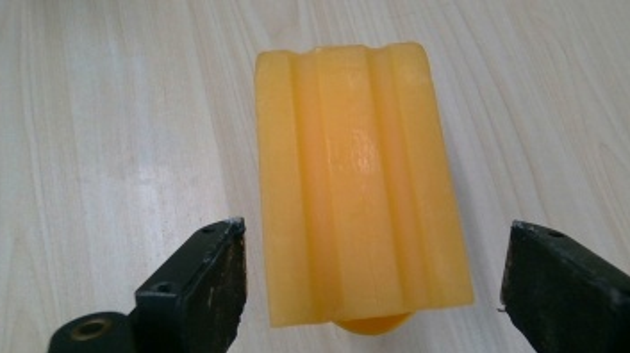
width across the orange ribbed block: 6.9 centimeters.
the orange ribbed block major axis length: 11.6 centimeters.
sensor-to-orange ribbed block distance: 13.4 centimeters.
